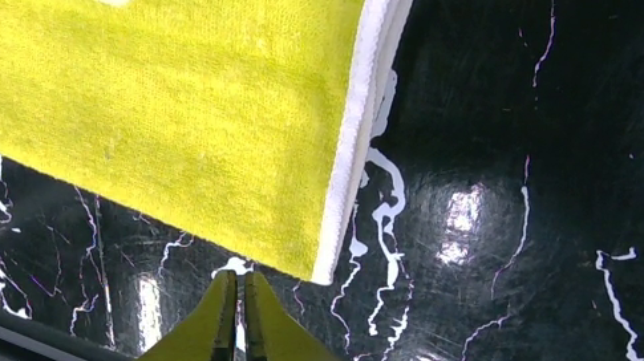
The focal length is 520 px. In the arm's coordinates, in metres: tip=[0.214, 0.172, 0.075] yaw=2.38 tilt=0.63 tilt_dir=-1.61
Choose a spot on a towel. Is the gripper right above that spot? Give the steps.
Towel: pixel (174, 51)
Where the gripper would land: (297, 221)
Error right in the picture ≈ -0.050 m
Error up in the picture ≈ 0.056 m
Picture right, in the arm's axes = (cos(yaw), sin(yaw)) = (cos(2.38), sin(2.38)) = (-0.724, 0.690)
Picture up, in the arm's axes = (-sin(yaw), cos(yaw)) = (-0.690, -0.724)
Move = error right × picture right + error up × picture up = -0.050 × (-0.724, 0.690) + 0.056 × (-0.690, -0.724) = (-0.002, -0.075) m
Target = tip + move = (0.214, 0.172) + (-0.002, -0.075) = (0.212, 0.097) m
Distance to move = √((-0.002)² + (-0.075)²) = 0.075 m
Lined up (within 0.02 m)? 0.075 ≥ 0.02, so no
